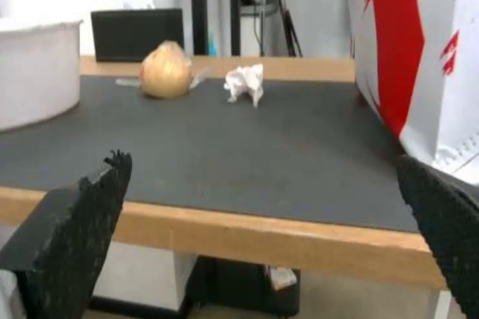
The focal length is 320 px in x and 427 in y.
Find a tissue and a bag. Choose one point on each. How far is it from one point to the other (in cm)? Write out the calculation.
Tissue: pixel (244, 79), depth ≈ 47.6 cm
Bag: pixel (452, 4), depth ≈ 21.1 cm
Gap in the image plane ≈ 13.5 cm
Depth gap = 47.6 - 21.1 = 26.5 cm
Total distance = √(gap in the image plane² + depth gap²) = √(13.5² + 26.5²) = 29.7 cm
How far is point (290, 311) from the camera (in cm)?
118.0
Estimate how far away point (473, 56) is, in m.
0.21
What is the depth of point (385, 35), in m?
0.27
